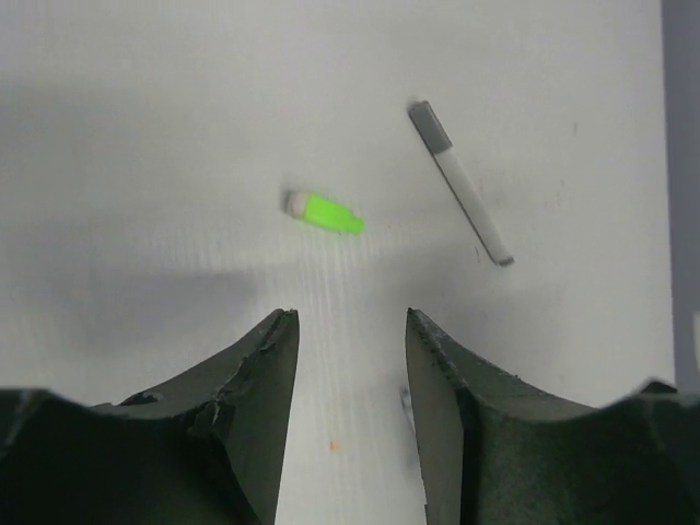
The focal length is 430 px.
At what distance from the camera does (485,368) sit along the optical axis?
92mm

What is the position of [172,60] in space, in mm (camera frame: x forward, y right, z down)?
(177, -74, -86)

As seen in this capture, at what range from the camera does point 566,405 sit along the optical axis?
0.222 ft

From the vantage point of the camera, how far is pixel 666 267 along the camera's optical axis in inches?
16.61

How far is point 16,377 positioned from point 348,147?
0.172 meters

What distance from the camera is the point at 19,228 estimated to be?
15.2 centimetres

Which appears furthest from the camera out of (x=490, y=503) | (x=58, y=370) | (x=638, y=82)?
(x=638, y=82)

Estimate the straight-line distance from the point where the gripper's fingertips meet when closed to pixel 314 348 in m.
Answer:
0.073

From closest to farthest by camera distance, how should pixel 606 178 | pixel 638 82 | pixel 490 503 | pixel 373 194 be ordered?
1. pixel 490 503
2. pixel 373 194
3. pixel 606 178
4. pixel 638 82

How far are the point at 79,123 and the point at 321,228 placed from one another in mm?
110

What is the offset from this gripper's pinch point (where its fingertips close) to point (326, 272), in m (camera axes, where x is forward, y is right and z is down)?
(0.070, -0.012, -0.015)

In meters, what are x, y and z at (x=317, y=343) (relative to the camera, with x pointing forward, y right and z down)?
(0.218, -0.017, 0.039)

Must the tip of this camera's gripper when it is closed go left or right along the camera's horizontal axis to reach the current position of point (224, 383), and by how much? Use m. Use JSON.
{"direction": "left", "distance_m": 0.024}

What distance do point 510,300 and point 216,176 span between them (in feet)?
0.691

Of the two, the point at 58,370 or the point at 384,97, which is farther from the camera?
the point at 384,97

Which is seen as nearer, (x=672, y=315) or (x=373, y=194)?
(x=373, y=194)

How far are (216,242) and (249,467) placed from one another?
0.397 feet

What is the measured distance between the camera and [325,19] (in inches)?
8.43

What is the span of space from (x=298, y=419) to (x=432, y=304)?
10.3 cm

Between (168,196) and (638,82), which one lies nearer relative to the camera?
(168,196)

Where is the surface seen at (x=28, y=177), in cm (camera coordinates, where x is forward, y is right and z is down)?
(15.3, -11.6, -3.2)

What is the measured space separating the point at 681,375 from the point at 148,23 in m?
0.557

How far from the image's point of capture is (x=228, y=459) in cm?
7.2

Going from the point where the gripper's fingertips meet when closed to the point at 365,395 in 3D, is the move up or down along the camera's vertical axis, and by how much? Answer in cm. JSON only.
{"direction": "down", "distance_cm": 5.2}

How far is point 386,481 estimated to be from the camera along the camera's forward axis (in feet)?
0.799

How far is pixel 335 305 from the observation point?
0.728 feet

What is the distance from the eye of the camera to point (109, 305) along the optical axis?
168 mm
